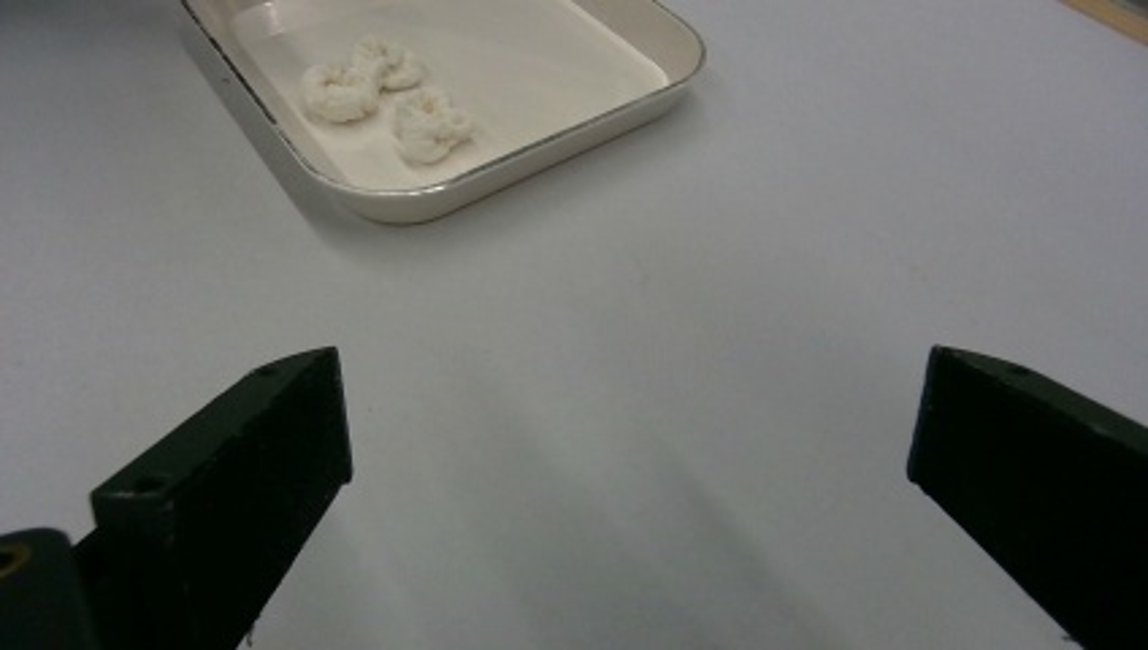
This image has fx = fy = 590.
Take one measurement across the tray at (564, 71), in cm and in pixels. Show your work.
Real size ≈ 14.6 cm
Edges: (234, 112), (664, 112)
Size in the image = 664 - 234 = 430 px
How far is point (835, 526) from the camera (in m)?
0.14
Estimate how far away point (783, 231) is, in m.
0.19
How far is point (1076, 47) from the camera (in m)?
0.28
